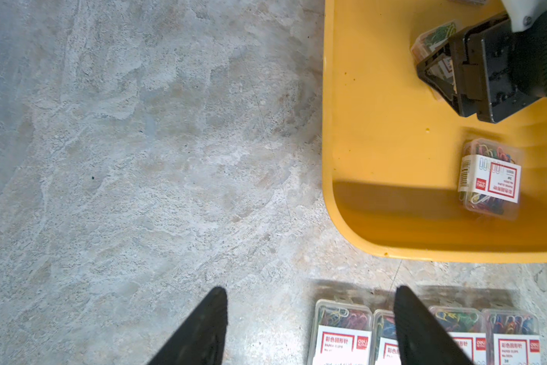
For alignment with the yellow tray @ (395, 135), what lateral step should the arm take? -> It comes to 9.2 cm to the right.
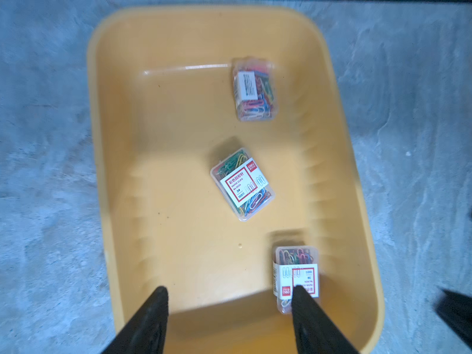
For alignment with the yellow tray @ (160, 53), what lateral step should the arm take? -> It comes to 8.3 cm to the left.
